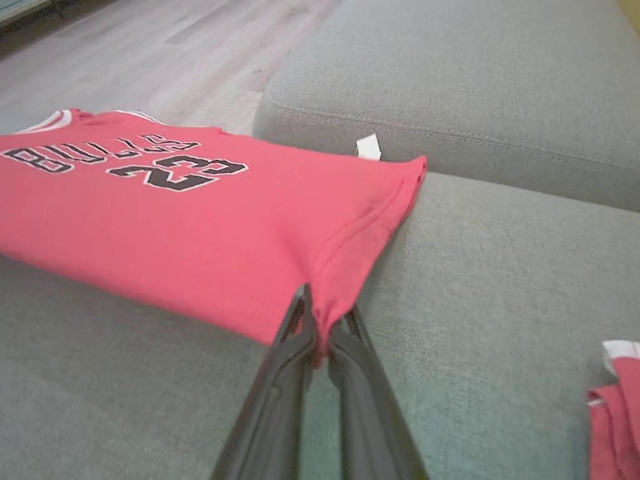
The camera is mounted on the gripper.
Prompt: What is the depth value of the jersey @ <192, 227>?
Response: 0.190 m.

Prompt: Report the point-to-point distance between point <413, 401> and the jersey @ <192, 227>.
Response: 0.152 m.

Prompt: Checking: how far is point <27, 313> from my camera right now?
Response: 0.196 m.

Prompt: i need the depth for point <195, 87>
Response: 1.219 m.

